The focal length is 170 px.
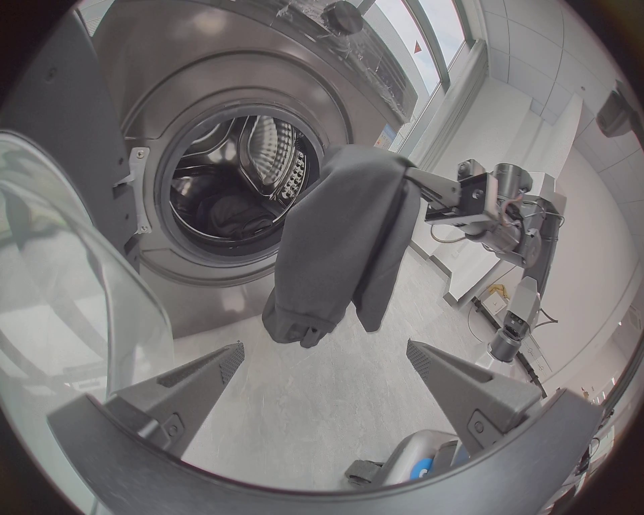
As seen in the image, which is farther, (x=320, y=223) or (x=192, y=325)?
(x=192, y=325)

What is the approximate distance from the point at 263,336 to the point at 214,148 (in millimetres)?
613

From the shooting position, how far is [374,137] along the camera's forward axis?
13.02 inches

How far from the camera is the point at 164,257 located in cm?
24.6

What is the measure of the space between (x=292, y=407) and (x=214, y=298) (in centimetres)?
39.5

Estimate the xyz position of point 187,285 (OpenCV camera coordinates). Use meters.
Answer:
(-0.283, 0.061, 0.309)

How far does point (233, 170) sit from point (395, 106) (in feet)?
1.555

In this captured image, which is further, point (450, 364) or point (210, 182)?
point (210, 182)

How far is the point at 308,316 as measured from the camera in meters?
0.189

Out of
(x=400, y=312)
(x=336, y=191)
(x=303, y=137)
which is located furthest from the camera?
(x=400, y=312)

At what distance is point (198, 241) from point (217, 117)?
24.7cm

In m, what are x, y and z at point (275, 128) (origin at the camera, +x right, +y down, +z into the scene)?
(-0.141, -0.395, 0.453)

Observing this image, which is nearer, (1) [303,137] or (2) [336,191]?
(2) [336,191]

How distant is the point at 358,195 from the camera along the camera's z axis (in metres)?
0.149

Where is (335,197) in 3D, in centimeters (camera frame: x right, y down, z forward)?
(1.2, -5.3, 14.8)

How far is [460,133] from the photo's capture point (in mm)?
1539

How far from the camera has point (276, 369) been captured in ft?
1.626

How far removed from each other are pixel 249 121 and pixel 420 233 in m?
2.425

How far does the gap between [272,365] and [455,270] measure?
261.0 cm

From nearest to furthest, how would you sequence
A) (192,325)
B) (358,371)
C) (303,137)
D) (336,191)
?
(336,191)
(303,137)
(192,325)
(358,371)

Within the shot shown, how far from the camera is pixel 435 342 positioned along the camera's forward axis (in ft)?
3.168

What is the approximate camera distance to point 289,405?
422 mm

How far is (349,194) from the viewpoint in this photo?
14.8 centimetres
